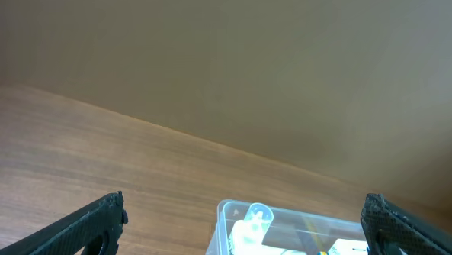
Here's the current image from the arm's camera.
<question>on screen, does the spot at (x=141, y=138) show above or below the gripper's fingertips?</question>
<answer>Above</answer>
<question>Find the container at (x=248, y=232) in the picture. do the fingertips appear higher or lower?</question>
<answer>Higher</answer>
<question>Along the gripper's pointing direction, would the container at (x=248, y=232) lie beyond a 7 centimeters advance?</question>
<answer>Yes</answer>
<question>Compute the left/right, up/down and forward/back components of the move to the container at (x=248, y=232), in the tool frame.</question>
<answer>Right by 0.5 centimeters, down by 16.8 centimeters, forward by 12.4 centimeters</answer>
